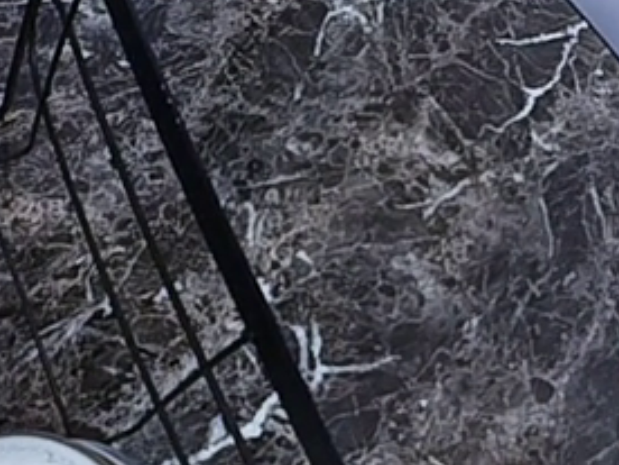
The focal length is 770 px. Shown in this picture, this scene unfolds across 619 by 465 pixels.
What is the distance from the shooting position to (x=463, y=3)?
1.768ft

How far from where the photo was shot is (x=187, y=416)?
0.335 meters

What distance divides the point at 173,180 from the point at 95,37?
9.6 cm

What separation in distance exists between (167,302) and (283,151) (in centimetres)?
11.2

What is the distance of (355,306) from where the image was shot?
39.3cm

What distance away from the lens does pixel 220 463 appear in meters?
0.330

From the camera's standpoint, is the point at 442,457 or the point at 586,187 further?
the point at 586,187

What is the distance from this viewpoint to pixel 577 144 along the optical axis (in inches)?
20.40

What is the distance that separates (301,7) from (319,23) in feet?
0.050

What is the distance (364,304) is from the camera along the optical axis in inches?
15.57

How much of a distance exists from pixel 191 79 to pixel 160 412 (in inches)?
7.28

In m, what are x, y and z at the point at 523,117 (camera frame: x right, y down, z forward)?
(0.146, -0.077, 0.507)

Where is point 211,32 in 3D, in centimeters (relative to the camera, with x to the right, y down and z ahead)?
(-5.7, -11.5, 43.4)

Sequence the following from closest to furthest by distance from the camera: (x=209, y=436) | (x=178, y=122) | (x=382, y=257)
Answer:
(x=178, y=122) < (x=209, y=436) < (x=382, y=257)

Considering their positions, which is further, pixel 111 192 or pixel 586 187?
pixel 586 187

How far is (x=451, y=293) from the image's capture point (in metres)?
0.420

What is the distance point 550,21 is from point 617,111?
0.295 ft

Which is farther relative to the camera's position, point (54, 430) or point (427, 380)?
point (427, 380)

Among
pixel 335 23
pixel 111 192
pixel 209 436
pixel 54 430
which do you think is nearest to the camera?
pixel 54 430

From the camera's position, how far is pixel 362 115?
1.481 ft

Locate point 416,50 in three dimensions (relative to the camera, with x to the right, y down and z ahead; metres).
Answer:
(0.070, -0.120, 0.496)

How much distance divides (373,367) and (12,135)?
212 mm

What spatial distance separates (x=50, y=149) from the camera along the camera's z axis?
0.363 meters
